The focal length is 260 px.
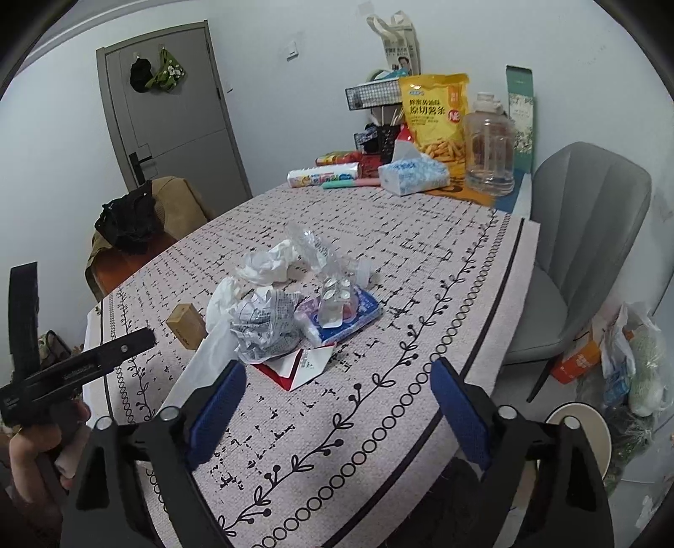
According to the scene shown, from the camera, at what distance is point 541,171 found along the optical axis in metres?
0.579

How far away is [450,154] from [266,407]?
2.232 feet

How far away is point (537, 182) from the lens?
1.982 feet

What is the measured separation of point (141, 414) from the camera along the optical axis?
0.198 m

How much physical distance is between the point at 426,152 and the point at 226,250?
1.799ft

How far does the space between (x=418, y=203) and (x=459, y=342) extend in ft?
1.087

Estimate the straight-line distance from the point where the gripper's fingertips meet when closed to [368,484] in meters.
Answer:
0.100

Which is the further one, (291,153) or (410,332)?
(291,153)

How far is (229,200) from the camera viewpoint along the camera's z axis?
183.0cm

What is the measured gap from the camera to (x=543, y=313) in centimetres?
54.6

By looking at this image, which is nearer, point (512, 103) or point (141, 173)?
point (512, 103)

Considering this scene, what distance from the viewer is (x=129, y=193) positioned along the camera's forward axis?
691mm

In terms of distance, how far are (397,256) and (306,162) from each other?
49.21 inches

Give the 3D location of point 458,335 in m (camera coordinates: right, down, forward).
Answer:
(0.114, 0.044, 0.222)

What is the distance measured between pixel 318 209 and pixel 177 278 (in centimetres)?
31.2

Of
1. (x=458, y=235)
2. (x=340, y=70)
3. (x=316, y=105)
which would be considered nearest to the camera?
(x=458, y=235)

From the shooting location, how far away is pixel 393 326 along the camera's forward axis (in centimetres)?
24.8

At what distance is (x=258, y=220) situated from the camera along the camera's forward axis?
0.545 metres

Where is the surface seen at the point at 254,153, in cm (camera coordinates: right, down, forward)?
(-59.7, -97.7, 161.0)

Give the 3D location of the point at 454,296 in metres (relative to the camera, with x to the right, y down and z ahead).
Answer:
(0.128, 0.008, 0.262)

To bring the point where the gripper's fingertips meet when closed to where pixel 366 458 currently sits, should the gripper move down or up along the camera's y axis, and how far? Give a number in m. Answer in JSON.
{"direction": "down", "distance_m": 0.084}

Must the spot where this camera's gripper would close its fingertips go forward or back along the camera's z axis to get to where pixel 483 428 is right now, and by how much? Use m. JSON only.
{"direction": "back", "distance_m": 0.068}

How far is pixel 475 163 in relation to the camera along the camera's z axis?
1.472 ft

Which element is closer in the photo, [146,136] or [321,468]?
[321,468]

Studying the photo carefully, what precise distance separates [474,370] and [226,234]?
52.6 cm

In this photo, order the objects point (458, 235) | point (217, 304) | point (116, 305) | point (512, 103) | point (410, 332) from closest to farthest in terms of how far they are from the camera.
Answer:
point (410, 332), point (217, 304), point (458, 235), point (116, 305), point (512, 103)

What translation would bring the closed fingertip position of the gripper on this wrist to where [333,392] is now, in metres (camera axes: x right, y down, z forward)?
(-0.004, 0.049, 0.075)
